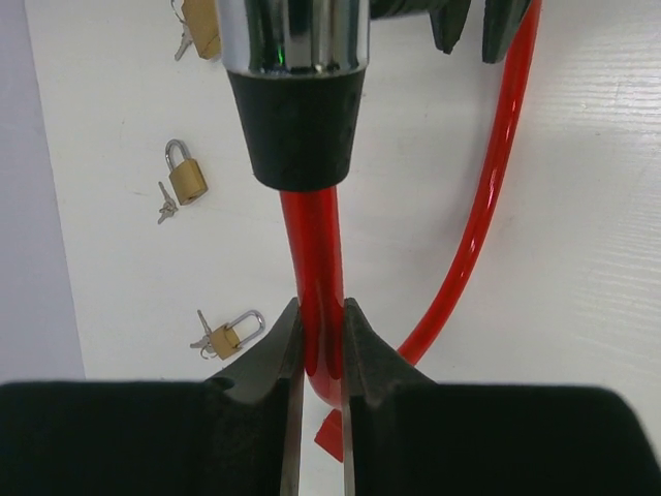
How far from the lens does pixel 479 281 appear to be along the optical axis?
256 mm

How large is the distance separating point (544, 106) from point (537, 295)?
4.21 inches

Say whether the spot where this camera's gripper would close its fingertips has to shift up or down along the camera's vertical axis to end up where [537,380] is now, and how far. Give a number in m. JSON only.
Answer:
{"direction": "down", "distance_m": 0.062}

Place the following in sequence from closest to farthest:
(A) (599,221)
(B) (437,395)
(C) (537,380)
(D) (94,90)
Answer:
(B) (437,395) → (A) (599,221) → (C) (537,380) → (D) (94,90)

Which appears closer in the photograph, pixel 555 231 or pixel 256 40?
pixel 256 40

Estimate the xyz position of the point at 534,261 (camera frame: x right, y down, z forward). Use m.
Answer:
(0.118, 0.005, 0.235)

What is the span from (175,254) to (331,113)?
15.04 inches

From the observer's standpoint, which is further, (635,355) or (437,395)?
(635,355)

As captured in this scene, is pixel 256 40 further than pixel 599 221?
No

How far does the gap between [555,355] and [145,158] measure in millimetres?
403

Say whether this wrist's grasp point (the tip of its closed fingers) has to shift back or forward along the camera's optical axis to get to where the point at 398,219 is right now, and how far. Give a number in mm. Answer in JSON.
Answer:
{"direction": "forward", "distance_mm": 127}

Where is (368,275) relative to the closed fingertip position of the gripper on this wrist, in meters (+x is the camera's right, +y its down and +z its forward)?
(0.030, -0.002, 0.150)

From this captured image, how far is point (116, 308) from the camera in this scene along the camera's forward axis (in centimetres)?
52.0

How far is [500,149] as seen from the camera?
22.4 cm

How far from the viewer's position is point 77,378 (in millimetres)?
612

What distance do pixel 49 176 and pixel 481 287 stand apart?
55.5cm

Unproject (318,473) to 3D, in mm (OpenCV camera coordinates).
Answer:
(-14, 211, 382)

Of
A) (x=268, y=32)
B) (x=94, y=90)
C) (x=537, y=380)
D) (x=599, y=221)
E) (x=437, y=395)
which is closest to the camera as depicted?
(x=437, y=395)

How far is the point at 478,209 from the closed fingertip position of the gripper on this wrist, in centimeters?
13.4

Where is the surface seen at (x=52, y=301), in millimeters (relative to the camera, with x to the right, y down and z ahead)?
(-395, 67, 558)

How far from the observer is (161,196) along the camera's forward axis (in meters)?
0.41

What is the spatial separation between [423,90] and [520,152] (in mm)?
69

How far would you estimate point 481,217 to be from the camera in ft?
0.78

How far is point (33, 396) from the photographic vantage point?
3.3cm

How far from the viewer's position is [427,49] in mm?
239

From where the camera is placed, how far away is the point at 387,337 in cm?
30.4

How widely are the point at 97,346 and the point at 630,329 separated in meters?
0.63
